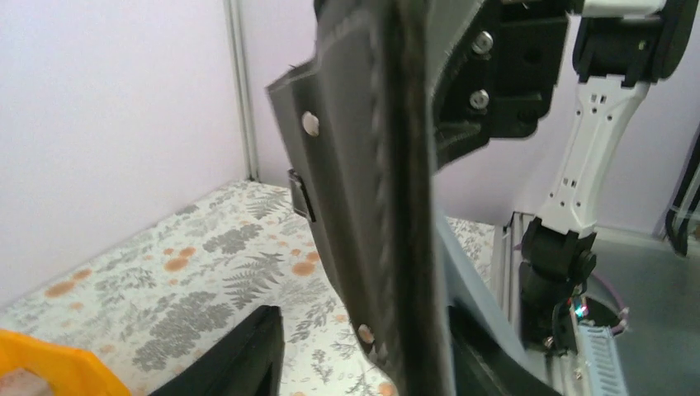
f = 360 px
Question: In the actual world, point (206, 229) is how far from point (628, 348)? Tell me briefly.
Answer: A straight line from point (206, 229) to point (628, 348) would be 30.1in long.

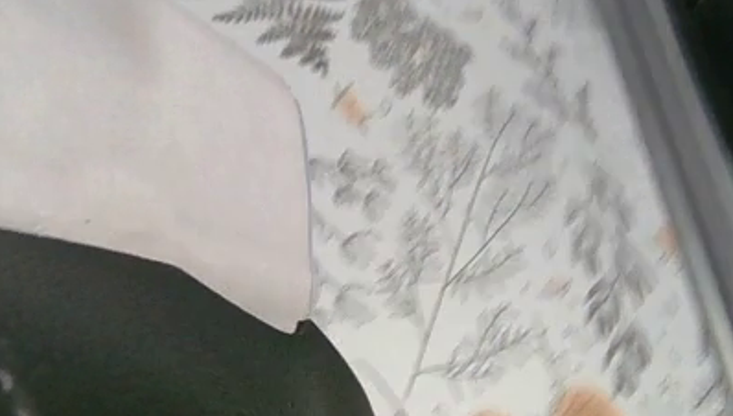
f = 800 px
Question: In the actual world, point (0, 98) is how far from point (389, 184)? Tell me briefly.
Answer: A straight line from point (0, 98) to point (389, 184) would be 9.2in long.

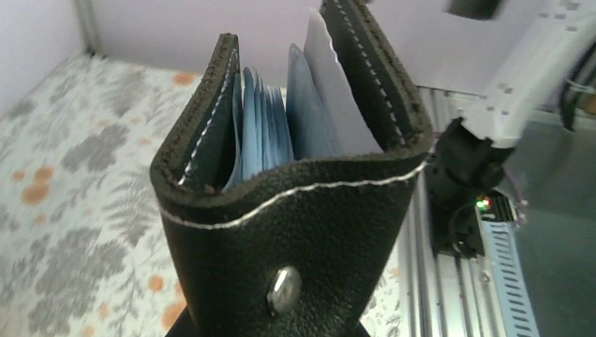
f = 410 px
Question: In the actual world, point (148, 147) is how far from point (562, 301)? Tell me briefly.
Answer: A straight line from point (148, 147) to point (562, 301) would be 25.2in long.

